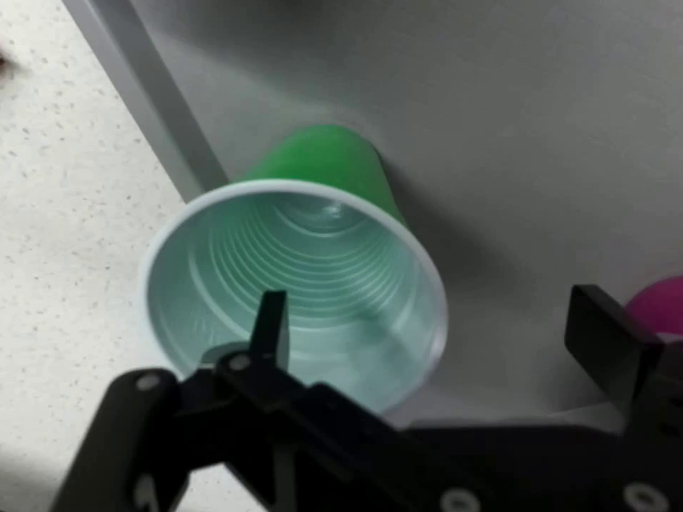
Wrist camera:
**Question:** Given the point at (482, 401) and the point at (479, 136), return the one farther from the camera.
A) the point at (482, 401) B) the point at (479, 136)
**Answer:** A

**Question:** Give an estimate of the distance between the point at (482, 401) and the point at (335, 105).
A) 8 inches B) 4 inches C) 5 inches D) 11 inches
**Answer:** A

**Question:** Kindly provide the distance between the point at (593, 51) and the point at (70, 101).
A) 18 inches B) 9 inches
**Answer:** B

